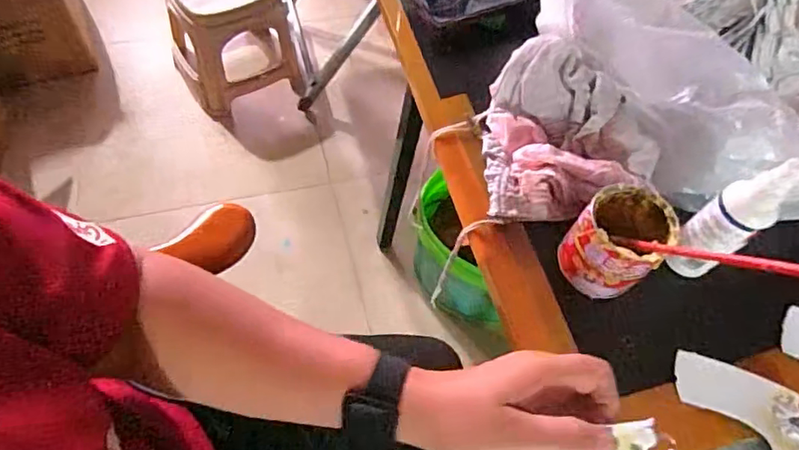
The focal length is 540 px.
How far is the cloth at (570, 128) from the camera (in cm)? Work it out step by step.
Opposite edges: (556, 35), (556, 222)
Real size ≈ 16.0 cm
Size in pixels = 222 − 35 = 187 px
Depth = focal length × real size ÷ size in pixels = 540 × 16.0 ÷ 187 = 46.2 cm
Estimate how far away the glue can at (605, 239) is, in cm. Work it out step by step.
Opposite edges: (657, 193), (577, 292)
Real size ≈ 9.7 cm
Size in pixels = √((657 − 577)² + (292 − 193)²) = 127 px
Depth = focal length × real size ÷ size in pixels = 540 × 9.7 ÷ 127 = 41.2 cm
